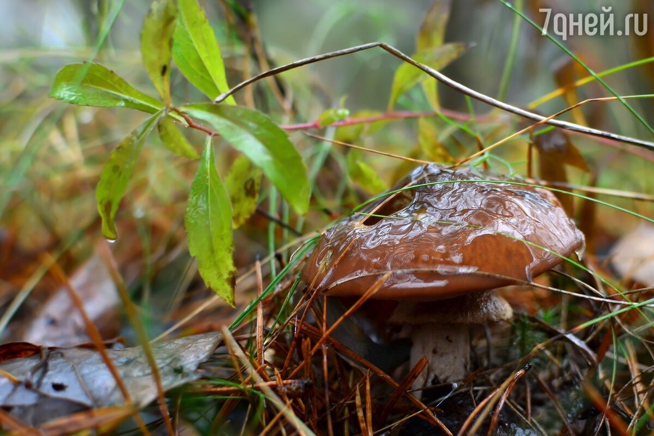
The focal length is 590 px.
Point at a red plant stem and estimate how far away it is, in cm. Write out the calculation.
Pixel: (385, 117)
Edges: (281, 127), (489, 117)
Size in pixels = √((489 - 281)² + (127 - 117)²) = 208 px
Physical size ≈ 7.2 cm
Distance from the camera = focal length × physical size / size in pixels = 590 × 7.2 / 208 = 20.4 cm
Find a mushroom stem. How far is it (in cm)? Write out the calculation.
Pixel: (440, 352)
Edges: (418, 397), (450, 324)
Size in pixels = √((450 - 418)² + (397 - 324)²) = 80 px
Physical size ≈ 2.3 cm
Distance from the camera = focal length × physical size / size in pixels = 590 × 2.3 / 80 = 17.0 cm
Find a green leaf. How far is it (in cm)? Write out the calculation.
Pixel: (210, 228)
Edges: (206, 138), (230, 305)
Size in pixels = √((230 - 206)² + (305 - 138)²) = 169 px
Physical size ≈ 4.1 cm
Distance from the camera = focal length × physical size / size in pixels = 590 × 4.1 / 169 = 14.3 cm
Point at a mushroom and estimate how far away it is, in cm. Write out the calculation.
Pixel: (444, 256)
Edges: (313, 288), (571, 222)
Size in pixels = √((571 - 313)² + (288 - 222)²) = 266 px
Physical size ≈ 6.6 cm
Distance from the camera = focal length × physical size / size in pixels = 590 × 6.6 / 266 = 14.6 cm
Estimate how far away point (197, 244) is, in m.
0.143
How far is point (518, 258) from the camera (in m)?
0.135
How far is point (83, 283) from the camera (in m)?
0.251
